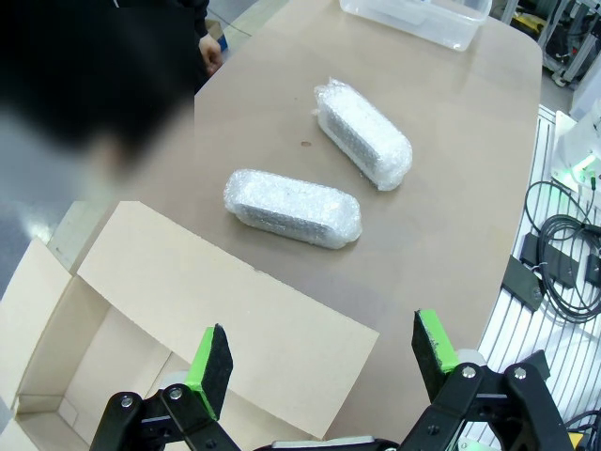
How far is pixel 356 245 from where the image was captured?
0.461 metres

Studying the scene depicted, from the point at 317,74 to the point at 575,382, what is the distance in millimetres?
801

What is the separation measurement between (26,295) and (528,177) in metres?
0.789

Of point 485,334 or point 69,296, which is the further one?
point 485,334

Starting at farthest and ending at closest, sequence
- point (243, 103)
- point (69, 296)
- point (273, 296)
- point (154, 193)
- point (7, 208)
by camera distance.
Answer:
point (7, 208) → point (243, 103) → point (154, 193) → point (69, 296) → point (273, 296)

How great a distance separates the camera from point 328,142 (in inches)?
20.52

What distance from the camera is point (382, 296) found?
0.435 m

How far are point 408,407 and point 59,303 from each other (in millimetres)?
465

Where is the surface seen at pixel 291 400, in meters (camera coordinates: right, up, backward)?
(-0.008, -0.165, -0.299)

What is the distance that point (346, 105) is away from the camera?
44.9 cm

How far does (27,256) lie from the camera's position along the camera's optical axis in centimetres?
36.9

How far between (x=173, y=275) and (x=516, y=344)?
595 mm

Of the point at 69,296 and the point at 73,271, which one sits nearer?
the point at 69,296

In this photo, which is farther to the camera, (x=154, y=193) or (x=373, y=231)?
(x=154, y=193)

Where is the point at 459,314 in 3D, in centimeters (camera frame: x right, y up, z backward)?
(21.7, -11.6, -41.8)

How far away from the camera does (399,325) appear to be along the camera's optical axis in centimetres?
41.9

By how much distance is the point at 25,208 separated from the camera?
1.504 m

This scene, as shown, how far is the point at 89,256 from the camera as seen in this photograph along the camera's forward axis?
362 millimetres

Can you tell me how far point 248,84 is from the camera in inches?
22.76

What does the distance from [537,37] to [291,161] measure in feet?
7.583

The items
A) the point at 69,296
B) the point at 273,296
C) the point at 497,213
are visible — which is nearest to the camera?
the point at 273,296

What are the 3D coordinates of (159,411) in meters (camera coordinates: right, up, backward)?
(-0.043, -0.056, -0.088)

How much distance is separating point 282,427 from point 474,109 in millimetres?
596
